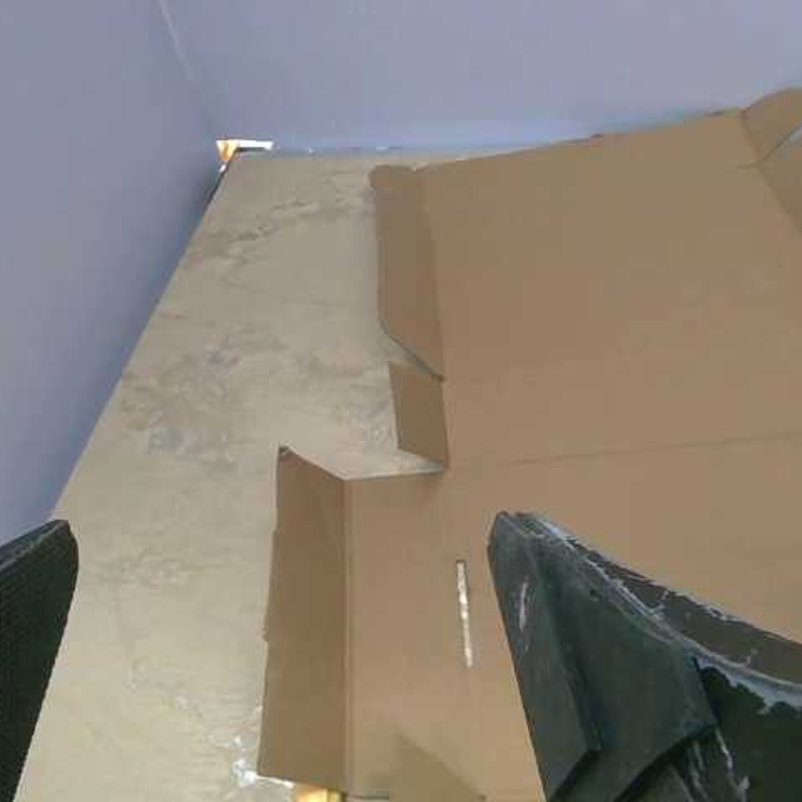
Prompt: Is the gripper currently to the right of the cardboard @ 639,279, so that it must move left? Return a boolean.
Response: false

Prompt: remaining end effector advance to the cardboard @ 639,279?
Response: Estimated 31.6 centimetres.

